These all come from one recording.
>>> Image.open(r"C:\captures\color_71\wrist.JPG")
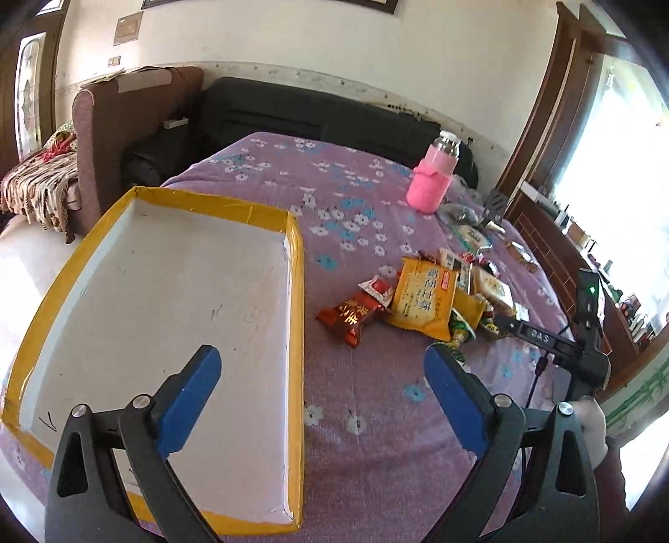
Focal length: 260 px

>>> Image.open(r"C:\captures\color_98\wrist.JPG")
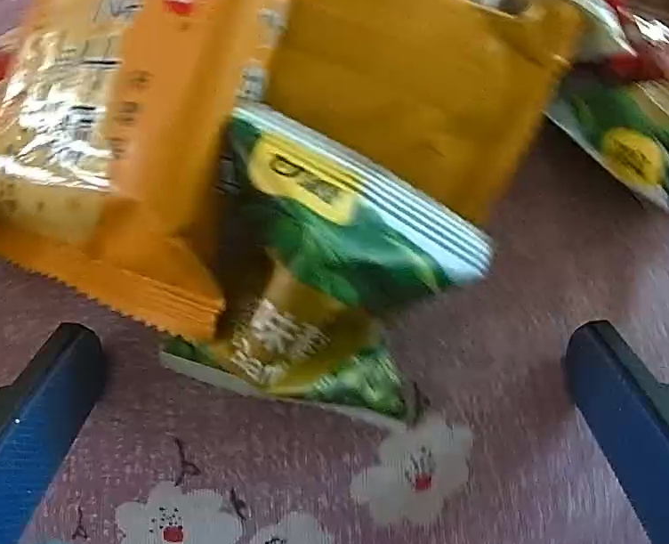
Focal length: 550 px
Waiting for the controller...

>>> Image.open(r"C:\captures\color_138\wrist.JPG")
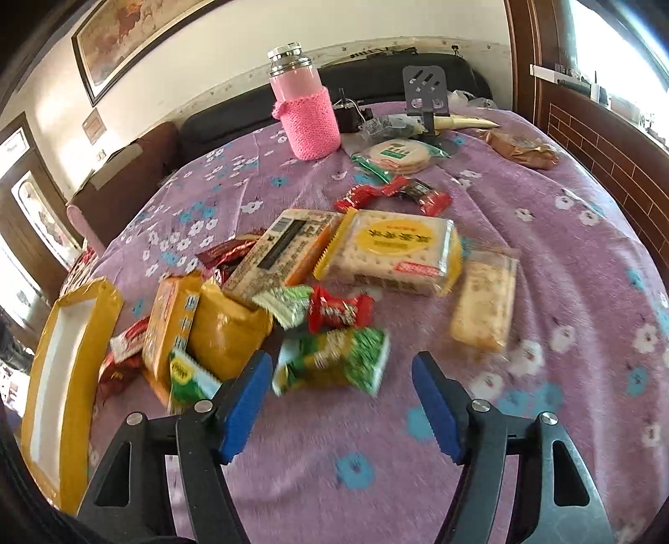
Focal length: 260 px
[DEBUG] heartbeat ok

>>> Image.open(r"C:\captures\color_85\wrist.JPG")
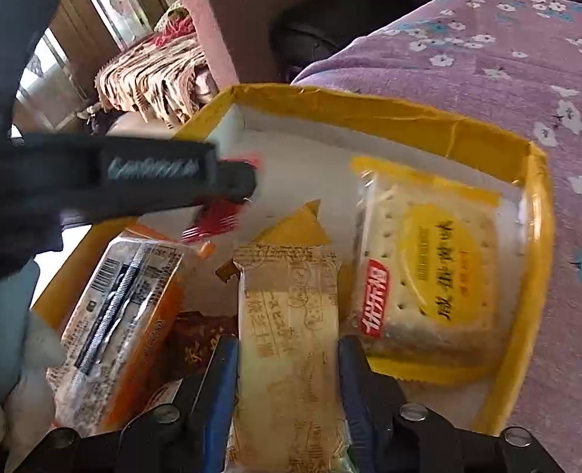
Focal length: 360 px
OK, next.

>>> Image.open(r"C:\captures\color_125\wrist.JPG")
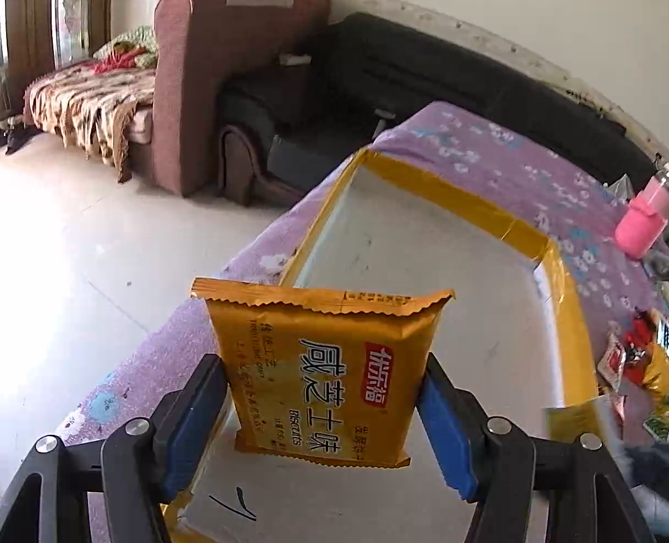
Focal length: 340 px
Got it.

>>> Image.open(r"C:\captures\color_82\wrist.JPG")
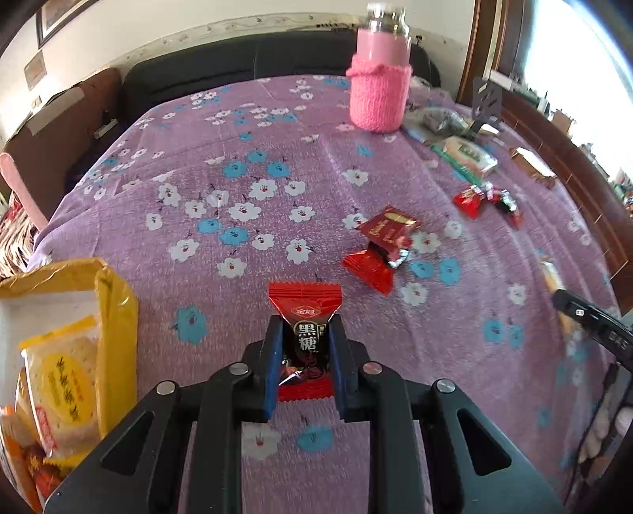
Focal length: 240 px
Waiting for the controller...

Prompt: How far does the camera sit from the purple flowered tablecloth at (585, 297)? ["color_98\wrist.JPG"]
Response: 119 mm

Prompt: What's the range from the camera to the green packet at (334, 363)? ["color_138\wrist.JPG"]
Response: 127 mm

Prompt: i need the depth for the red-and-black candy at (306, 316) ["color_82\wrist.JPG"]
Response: 114 mm

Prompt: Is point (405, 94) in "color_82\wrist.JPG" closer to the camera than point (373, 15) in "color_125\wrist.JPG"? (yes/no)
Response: Yes

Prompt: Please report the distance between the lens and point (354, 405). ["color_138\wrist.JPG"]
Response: 136 mm

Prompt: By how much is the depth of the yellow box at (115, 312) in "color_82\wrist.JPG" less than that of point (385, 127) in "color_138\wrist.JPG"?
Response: 197 mm

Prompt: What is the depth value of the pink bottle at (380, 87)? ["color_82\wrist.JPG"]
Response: 234 mm

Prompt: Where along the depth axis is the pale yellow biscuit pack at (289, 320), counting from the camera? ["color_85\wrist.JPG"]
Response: 118 mm

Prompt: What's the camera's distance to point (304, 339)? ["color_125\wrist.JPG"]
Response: 92 mm

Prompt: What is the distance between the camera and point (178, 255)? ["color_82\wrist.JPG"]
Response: 176 mm

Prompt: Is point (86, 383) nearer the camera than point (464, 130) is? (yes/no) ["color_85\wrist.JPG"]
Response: Yes

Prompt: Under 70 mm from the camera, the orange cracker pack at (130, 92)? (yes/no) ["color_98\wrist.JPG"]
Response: No

